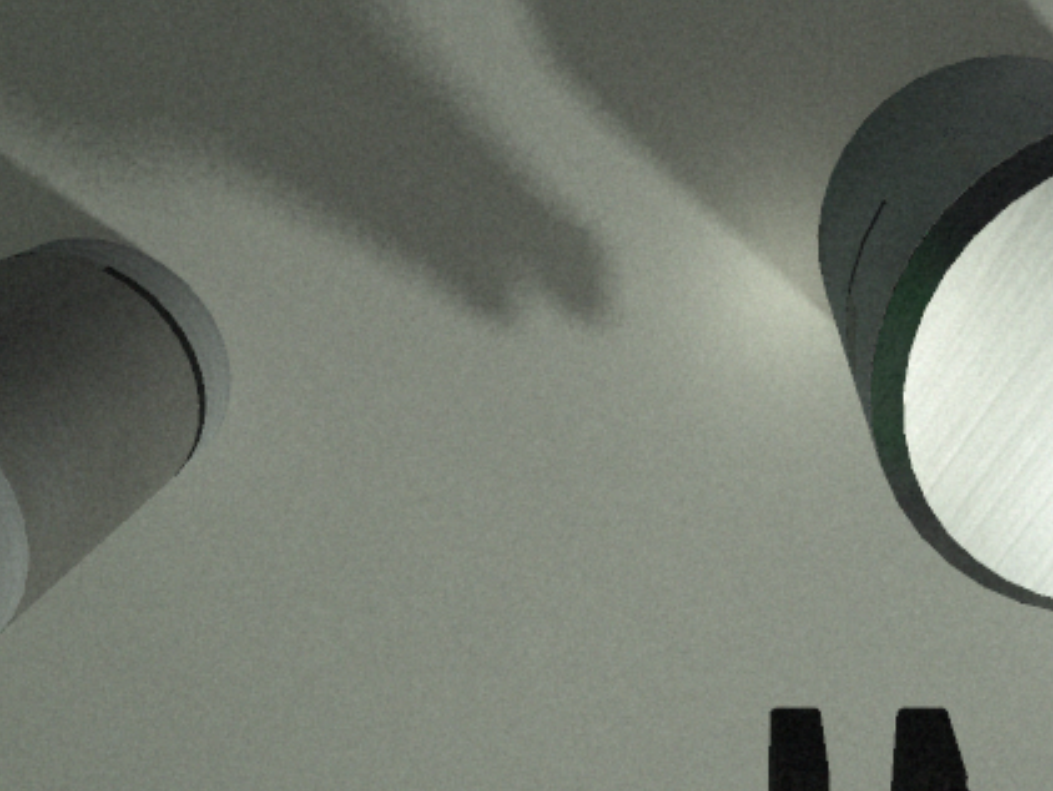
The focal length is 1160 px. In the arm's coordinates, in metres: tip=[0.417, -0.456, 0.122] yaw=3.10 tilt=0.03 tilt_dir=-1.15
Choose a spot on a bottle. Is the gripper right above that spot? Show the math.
Bottle: pixel (28, 435)
Where the gripper would land: (812, 493)
Gap right in the picture ≈ -0.142 m
Gap up in the picture ≈ 0.045 m
Picture right, in the arm's axes = (cos(yaw), sin(yaw)) = (cos(3.10), sin(3.10)) = (-0.999, 0.042)
Picture up, in the arm's axes = (-sin(yaw), cos(yaw)) = (-0.042, -0.999)
Move = gap right × picture right + gap up × picture up = -0.142 × (-0.999, 0.042) + 0.045 × (-0.042, -0.999) = (0.140, -0.051) m
Goal = tip + move = (0.417, -0.456) + (0.140, -0.051) = (0.557, -0.507) m
Length of the move = √(0.140² + (-0.051)²) = 0.149 m
Lined up (within 0.02 m)? 0.149 ≥ 0.02, so no
